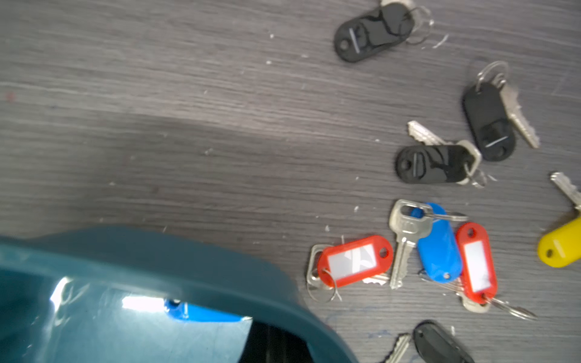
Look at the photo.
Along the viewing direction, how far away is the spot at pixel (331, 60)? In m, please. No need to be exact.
That's 0.12 metres.
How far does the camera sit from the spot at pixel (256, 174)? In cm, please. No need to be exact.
Around 12 centimetres.
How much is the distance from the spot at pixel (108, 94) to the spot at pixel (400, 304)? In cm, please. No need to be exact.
That's roughly 21 centimetres.
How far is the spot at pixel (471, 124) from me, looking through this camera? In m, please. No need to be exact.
That's 0.13 metres.
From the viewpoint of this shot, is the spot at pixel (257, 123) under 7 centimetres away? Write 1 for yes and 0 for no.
0
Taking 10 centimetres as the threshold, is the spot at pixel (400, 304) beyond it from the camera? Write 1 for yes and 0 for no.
1
